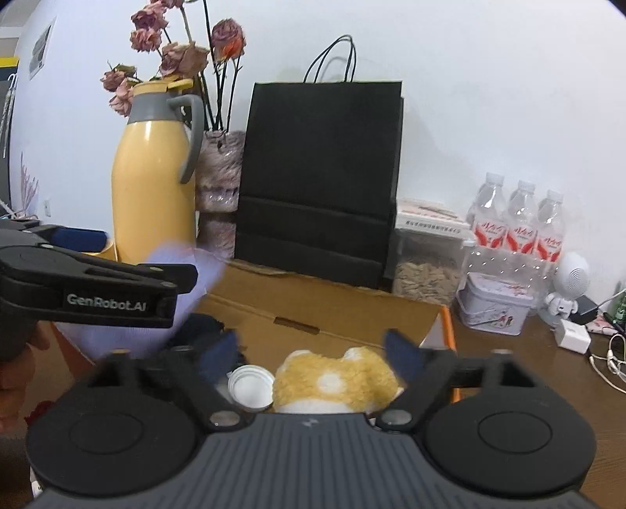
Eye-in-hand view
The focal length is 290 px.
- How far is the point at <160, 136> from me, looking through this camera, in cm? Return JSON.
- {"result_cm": 34.5}
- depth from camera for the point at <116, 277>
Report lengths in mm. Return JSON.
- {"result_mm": 103}
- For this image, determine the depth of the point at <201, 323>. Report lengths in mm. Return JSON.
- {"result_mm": 285}
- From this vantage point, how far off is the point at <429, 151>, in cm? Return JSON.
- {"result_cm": 45.4}
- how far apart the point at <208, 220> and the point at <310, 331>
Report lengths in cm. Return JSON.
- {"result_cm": 29.9}
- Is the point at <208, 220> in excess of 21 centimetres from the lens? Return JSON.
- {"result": true}
